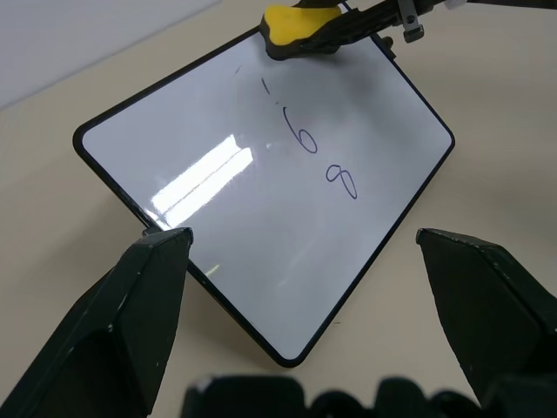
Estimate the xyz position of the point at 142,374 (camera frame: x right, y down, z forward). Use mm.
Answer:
(-27, 32, 66)

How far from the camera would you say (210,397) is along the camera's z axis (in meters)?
0.048

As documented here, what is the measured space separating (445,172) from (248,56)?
0.710ft

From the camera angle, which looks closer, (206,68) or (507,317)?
(507,317)

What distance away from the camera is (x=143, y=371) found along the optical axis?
2.60 inches

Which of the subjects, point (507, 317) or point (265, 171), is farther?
point (265, 171)

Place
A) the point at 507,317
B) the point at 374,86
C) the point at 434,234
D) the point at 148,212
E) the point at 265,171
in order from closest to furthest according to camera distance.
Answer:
the point at 507,317, the point at 434,234, the point at 148,212, the point at 265,171, the point at 374,86

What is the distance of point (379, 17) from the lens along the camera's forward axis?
0.793 ft

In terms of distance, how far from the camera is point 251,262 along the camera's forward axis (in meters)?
0.216

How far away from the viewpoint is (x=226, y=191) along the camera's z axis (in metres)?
0.219

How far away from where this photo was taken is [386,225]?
10.99 inches

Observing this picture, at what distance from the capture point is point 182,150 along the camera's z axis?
0.695 feet

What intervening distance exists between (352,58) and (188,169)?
7.85 inches

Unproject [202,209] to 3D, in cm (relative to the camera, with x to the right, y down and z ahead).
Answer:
(-4.6, -0.1, 20.7)

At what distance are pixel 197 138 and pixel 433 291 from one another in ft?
0.563

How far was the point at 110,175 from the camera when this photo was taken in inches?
7.21

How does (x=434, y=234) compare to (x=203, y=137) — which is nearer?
(x=434, y=234)

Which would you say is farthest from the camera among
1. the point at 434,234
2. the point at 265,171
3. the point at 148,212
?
the point at 265,171

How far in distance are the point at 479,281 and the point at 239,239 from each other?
157 millimetres

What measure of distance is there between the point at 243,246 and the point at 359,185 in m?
0.117

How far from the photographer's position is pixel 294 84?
0.896 ft

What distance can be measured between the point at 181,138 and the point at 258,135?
57 mm

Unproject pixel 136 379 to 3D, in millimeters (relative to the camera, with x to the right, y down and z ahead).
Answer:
(-27, 32, 64)
